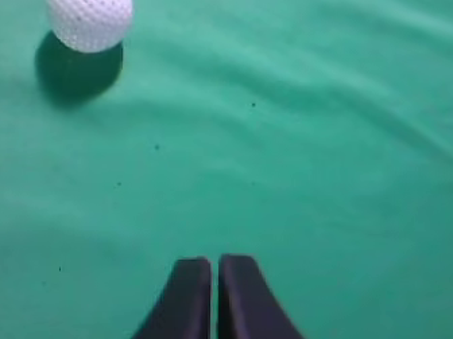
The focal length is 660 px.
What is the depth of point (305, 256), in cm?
29.6
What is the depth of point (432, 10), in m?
0.36
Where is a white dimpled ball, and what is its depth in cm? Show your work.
Position in the image: (89, 2)
Endpoints: (47, 9), (132, 9)
Size in pixels = 132 − 47 = 85 px
True size ≈ 3.7 cm
Depth = focal length × true size ÷ size in pixels = 660 × 3.7 ÷ 85 = 28.7 cm
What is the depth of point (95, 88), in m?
0.32
